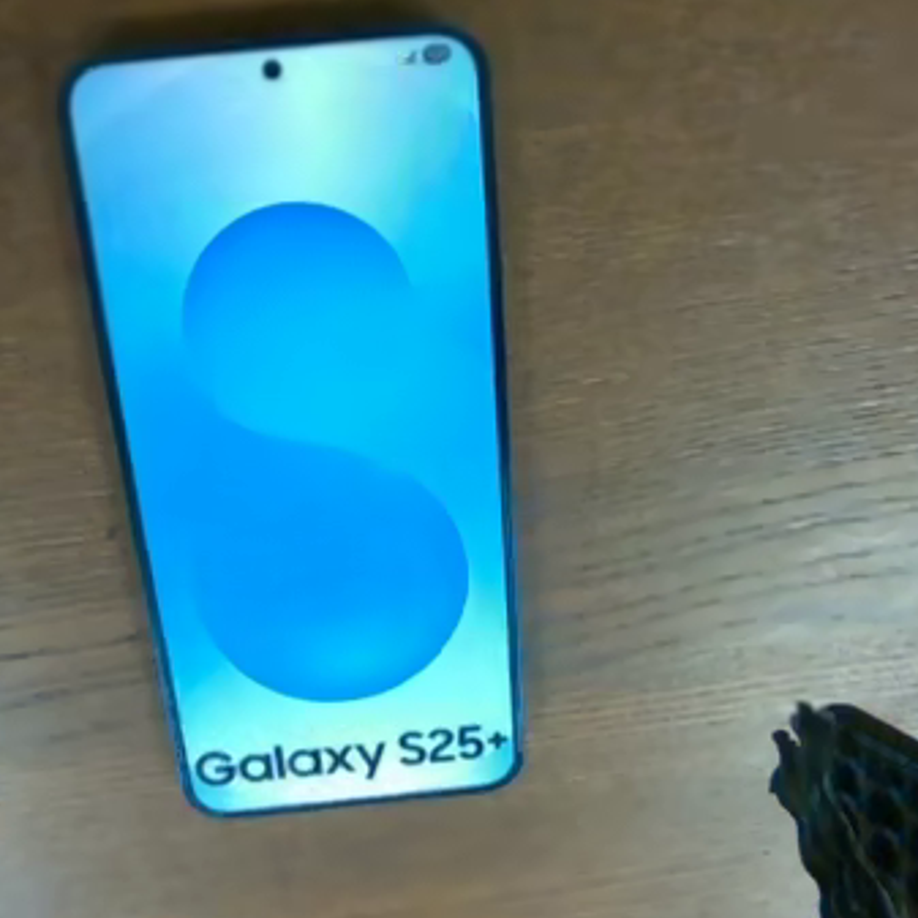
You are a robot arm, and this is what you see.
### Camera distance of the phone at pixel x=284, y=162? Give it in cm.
about 15.9 cm

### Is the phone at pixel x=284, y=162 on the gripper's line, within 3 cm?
no

